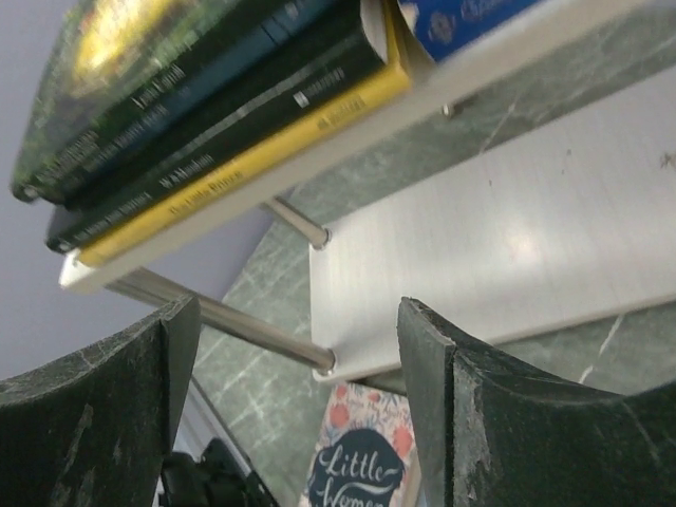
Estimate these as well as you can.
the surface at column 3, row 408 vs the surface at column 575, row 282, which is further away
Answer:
The surface at column 575, row 282.
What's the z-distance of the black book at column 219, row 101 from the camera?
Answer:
18.2 centimeters.
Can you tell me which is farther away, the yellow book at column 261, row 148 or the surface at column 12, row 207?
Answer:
The surface at column 12, row 207.
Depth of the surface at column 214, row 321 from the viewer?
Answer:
37.5 centimeters.
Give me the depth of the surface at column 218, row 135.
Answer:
18.6 centimeters.
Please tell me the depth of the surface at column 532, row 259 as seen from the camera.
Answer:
41.8 centimeters.
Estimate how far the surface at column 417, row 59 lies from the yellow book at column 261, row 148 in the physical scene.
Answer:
7.1 centimeters.
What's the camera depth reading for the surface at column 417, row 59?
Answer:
17.4 centimeters.
